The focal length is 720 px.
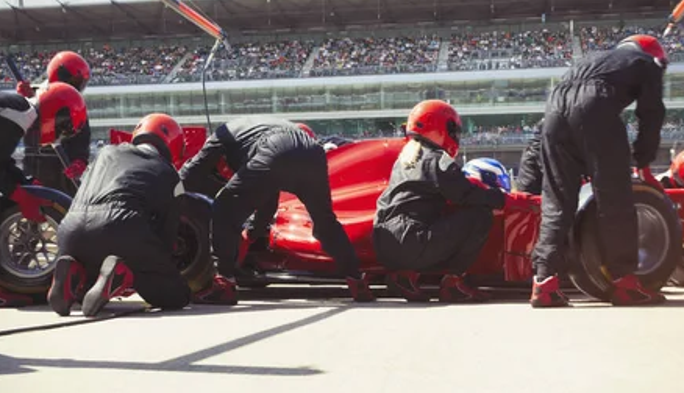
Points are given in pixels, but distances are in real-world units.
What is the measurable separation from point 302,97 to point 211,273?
39342 millimetres

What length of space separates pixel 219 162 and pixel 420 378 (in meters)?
3.65

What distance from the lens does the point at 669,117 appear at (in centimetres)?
4143

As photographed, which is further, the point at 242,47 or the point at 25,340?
the point at 242,47

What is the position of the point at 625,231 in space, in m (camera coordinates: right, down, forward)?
(1.75, 0.22, 4.42)

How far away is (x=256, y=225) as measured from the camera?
219 inches

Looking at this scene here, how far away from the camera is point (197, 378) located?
246 centimetres

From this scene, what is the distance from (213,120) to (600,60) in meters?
41.5

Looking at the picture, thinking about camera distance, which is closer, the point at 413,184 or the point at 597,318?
the point at 597,318

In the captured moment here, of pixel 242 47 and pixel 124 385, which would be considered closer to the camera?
pixel 124 385

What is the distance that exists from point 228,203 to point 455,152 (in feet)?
5.78

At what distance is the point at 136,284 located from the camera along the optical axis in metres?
4.46

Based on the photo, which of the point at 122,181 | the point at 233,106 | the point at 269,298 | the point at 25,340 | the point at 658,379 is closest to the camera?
the point at 658,379

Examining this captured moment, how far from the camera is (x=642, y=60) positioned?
4558mm

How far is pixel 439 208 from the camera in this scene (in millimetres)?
5147

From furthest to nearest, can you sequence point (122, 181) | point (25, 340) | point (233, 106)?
point (233, 106) → point (122, 181) → point (25, 340)

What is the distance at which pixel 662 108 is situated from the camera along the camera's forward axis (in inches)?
181

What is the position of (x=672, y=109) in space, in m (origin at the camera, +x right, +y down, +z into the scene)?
(18.98, -4.98, 41.14)

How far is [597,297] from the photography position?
4.67 meters

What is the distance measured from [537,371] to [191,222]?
135 inches

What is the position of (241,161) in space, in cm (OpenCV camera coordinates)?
(-75, -26, 539)

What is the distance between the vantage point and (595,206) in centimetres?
475

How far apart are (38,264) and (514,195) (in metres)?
3.56
